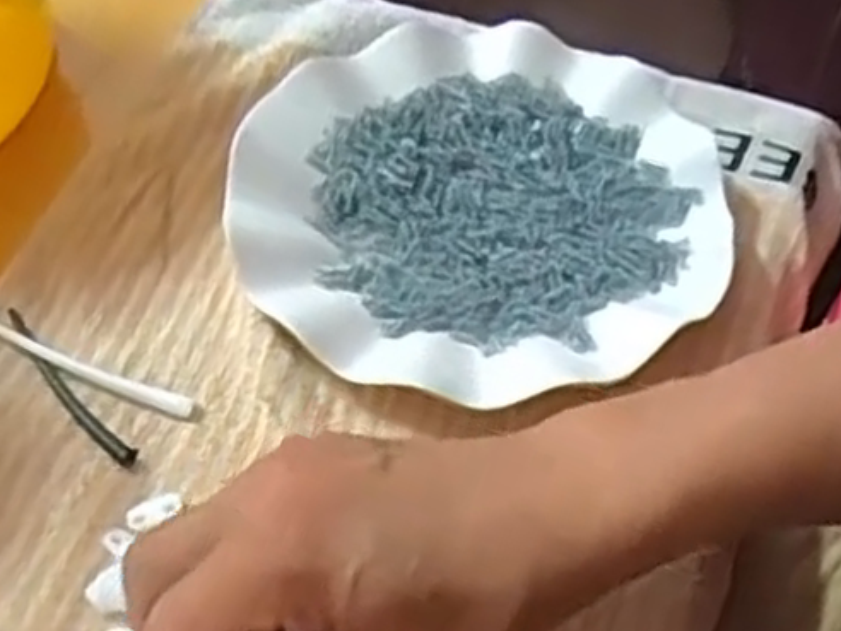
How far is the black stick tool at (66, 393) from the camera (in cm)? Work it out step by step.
Edges: (6, 312), (136, 464)
Real size across the line of sight ≈ 7.2 cm
Size in pixels = sqrt((136 - 6)^2 + (464 - 312)^2) = 200 px
Focal length ≈ 1160 px
Distance = focal length * real size / size in pixels = 1160 * 7.2 / 200 = 41.8 cm
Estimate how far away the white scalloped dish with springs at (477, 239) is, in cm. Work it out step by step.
Edges: (223, 213), (732, 217)
Real size across the line of sight ≈ 19.5 cm
Size in pixels = sqrt((732 - 223)^2 + (217 - 213)^2) = 509 px
Distance = focal length * real size / size in pixels = 1160 * 19.5 / 509 = 44.4 cm
